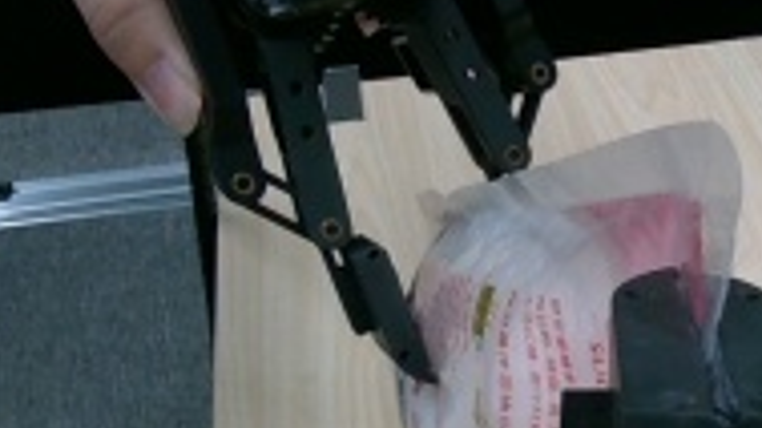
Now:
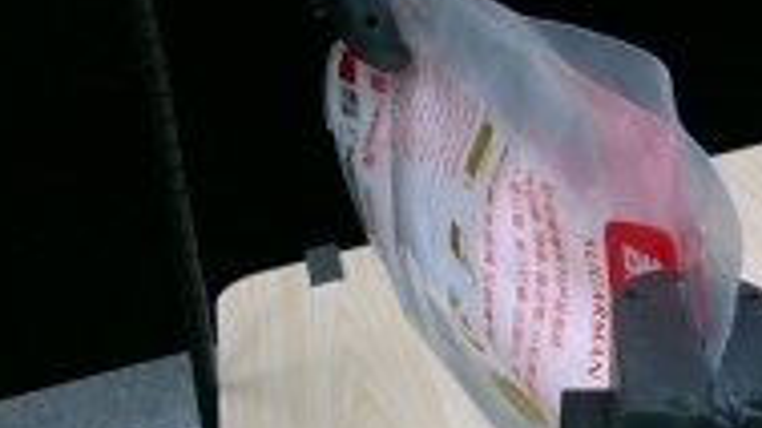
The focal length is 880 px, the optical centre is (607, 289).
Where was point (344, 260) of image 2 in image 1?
[365, 93]
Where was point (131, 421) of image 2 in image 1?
[121, 151]
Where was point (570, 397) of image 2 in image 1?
on the gripper
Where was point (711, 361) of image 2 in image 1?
on the gripper
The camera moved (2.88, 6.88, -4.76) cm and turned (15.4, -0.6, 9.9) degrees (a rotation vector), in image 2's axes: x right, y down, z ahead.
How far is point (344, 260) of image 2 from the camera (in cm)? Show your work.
Match in image 1: (365, 93)
Lens distortion: small
With the camera's turn undone = (365, 93) rotated by (-15.4, 0.6, -9.9) degrees = (370, 374)
Shift in y = 374 - 260 = 114 px
Pixels from centre = 374 - 289 = 85 px
Depth = (focal length * move down - pixels from centre * move ahead) / shift = (880 * 6.88 - 85 * (-4.76)) / 114 = (6054.4 - (-404.6)) / 114 = 6459 / 114 = 56.7 cm
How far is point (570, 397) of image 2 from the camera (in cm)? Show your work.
Match in image 1: it moves with the camera, so can't triangulate
Depth by eye ≈ 9.6 cm
